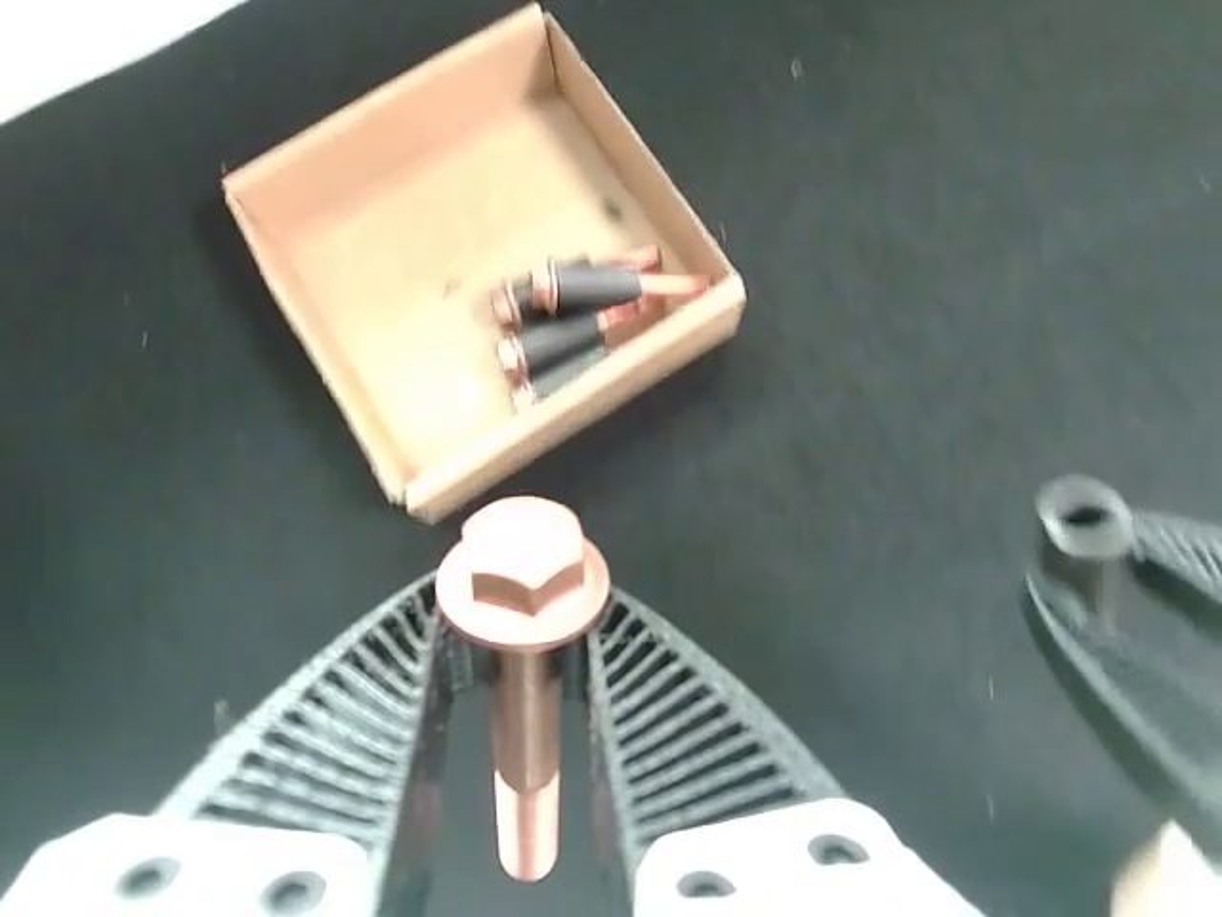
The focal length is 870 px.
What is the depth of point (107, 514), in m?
0.36
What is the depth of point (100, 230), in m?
0.39
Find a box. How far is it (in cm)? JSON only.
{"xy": [493, 161], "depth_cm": 39.0}
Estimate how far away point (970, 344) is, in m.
0.36
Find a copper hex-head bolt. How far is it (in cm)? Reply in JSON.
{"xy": [524, 583], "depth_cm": 10.7}
